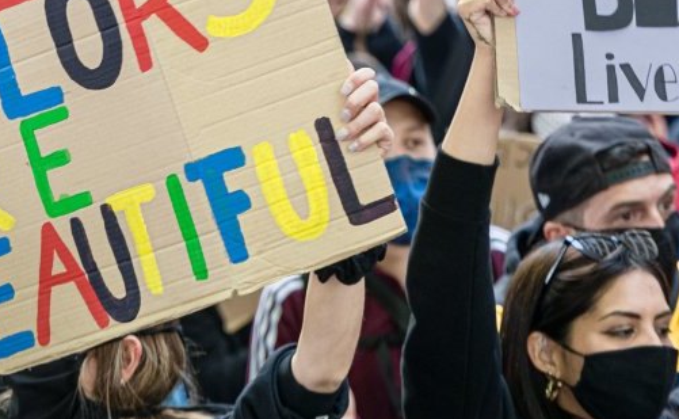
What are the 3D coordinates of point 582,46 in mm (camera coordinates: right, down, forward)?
(428, -288, 3732)

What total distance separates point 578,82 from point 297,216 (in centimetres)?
58

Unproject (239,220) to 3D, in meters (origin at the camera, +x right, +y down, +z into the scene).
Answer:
(-0.17, 0.02, 3.54)

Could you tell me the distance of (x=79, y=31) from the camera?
3.59 m

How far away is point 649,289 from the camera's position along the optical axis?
3.88m

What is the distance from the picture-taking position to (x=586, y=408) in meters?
3.84

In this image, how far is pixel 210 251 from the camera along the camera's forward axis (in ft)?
11.6

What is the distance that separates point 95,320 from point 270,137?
43 cm

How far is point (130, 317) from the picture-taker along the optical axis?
354 cm

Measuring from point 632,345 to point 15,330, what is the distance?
111 centimetres

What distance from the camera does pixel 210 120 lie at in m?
3.56

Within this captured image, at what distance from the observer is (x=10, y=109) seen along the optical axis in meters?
3.59

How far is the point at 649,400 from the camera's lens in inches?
149

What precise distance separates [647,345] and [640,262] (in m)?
0.18

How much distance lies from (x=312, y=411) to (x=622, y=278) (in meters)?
0.65

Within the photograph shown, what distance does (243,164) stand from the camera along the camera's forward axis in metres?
3.55

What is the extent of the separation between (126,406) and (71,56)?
65 centimetres

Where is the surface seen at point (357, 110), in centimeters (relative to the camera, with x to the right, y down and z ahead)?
(3, -17, 353)
